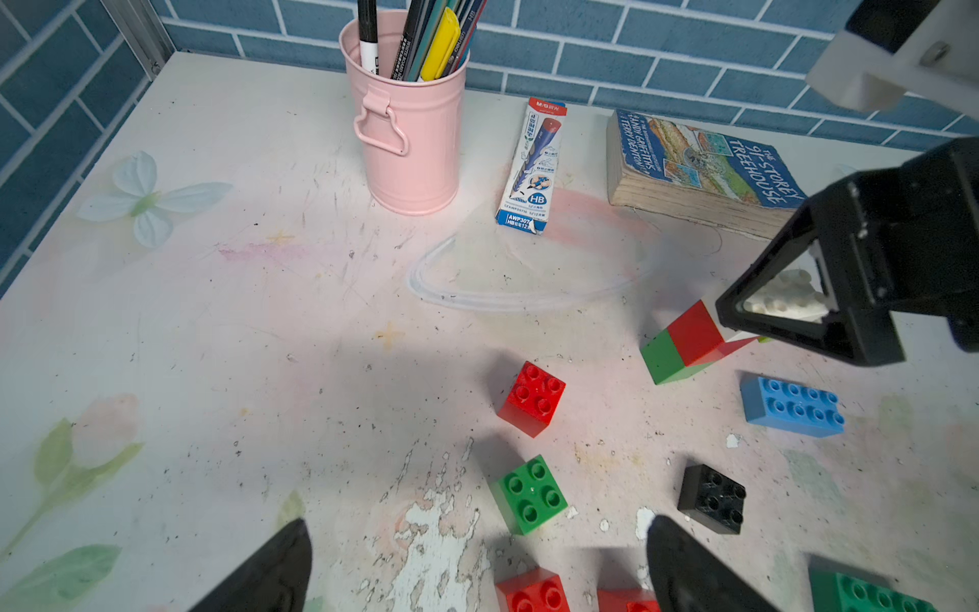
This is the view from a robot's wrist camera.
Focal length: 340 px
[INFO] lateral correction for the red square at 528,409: Right.
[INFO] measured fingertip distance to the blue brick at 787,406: 0.303 m.
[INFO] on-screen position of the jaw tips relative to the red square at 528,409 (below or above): Below.
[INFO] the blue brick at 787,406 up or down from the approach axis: Down.
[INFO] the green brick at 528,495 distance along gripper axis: 0.079 m.
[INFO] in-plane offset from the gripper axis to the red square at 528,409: Right: 0.033 m; down: 0.062 m.
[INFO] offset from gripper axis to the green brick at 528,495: Right: 0.030 m; down: 0.089 m.
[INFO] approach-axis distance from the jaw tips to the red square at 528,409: 0.120 m.
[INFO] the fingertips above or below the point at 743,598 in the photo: Above.
